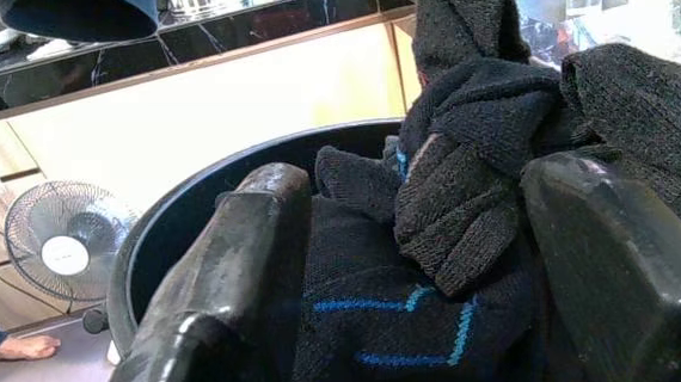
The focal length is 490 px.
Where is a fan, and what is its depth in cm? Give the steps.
Pixel: (61, 246)
Edges: (42, 289), (84, 183)
Size in pixels = sqrt((84 - 42)^2 + (289 - 183)^2) = 114 px
Physical size: about 23.9 cm
Depth = focal length * physical size / size in pixels = 490 * 23.9 / 114 = 102.7 cm
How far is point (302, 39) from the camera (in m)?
0.93
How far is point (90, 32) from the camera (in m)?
0.38
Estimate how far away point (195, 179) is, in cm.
32.4
